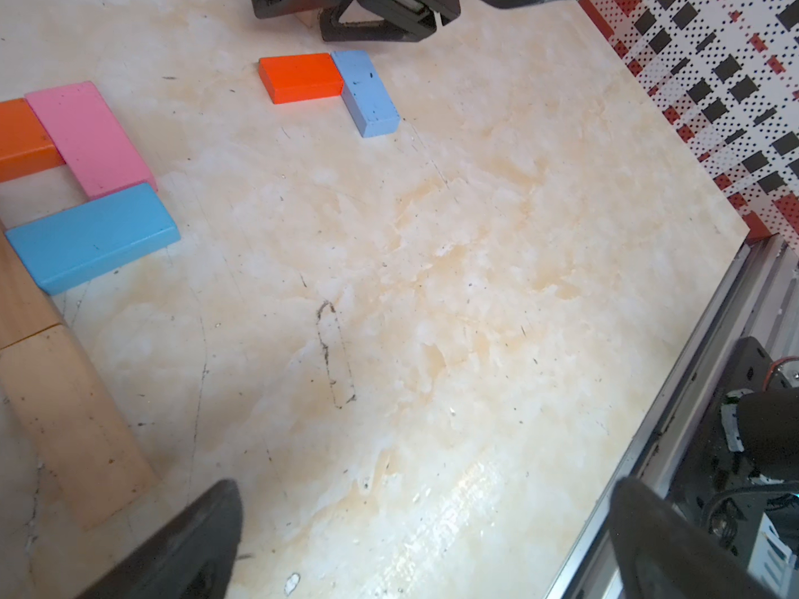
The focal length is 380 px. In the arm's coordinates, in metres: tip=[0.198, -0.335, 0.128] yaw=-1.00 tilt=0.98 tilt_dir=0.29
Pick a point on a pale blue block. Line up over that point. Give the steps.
Pale blue block: at (365, 92)
Going straight down, the gripper lands at: (337, 492)
Gap right in the image ~ -0.007 m (measured in the arm's xy plane; from this camera angle, the point appears right of the landing spot)
Gap up in the image ~ 0.240 m
Image right, in the arm's axes = (cos(yaw), sin(yaw)) = (cos(-1.00), sin(-1.00)) = (0.540, -0.841)
Image up, in the arm's axes = (-sin(yaw), cos(yaw)) = (0.841, 0.540)
Move = gap right * image right + gap up * image up = -0.007 * (0.540, -0.841) + 0.240 * (0.841, 0.540) = (0.198, 0.135) m
Target = tip + move = (0.198, -0.335) + (0.198, 0.135) = (0.396, -0.200) m
Length of the move = sqrt(0.198**2 + 0.135**2) = 0.240 m
Lined up to begin with (within 0.02 m)? 0.240 >= 0.02, so no
